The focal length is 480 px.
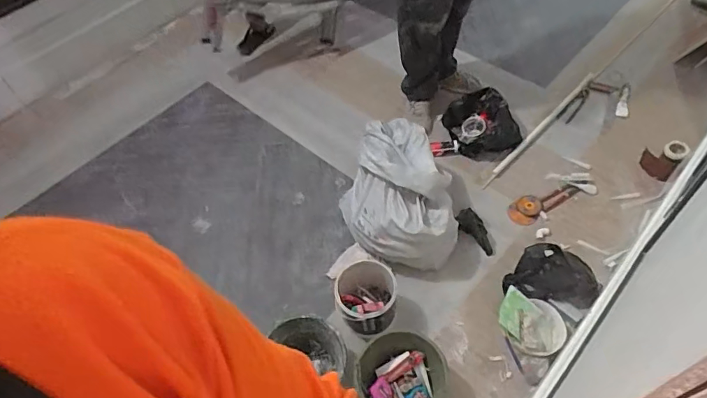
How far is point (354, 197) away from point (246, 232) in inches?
17.27

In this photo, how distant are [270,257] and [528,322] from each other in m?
0.887

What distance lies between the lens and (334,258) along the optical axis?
163.0 cm

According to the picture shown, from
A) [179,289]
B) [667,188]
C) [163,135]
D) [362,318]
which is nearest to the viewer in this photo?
[179,289]

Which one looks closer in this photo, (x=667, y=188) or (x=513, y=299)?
(x=513, y=299)

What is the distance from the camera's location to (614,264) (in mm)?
1490

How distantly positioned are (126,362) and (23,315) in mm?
41

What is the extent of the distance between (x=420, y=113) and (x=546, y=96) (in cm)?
50.1

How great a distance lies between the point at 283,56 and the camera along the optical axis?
2.114 m

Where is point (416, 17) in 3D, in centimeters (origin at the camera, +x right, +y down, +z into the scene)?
(21.2, -60.7, 159.9)

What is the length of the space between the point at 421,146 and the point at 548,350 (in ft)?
2.365

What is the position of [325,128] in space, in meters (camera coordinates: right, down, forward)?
(-0.115, -0.292, 1.984)

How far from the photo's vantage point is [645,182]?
5.388 feet

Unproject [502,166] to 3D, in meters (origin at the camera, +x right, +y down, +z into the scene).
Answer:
(0.550, -0.120, 1.761)

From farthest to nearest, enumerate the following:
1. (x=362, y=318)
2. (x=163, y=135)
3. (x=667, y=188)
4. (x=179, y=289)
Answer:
(x=163, y=135), (x=667, y=188), (x=362, y=318), (x=179, y=289)

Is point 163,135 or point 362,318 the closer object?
point 362,318

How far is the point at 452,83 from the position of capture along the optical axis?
6.495 ft

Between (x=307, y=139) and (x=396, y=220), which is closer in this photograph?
(x=396, y=220)

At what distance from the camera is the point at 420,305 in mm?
1512

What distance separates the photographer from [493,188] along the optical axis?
1.754 m

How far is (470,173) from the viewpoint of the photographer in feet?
5.776

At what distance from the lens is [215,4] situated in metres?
1.850

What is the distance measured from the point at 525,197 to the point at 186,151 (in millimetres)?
1261
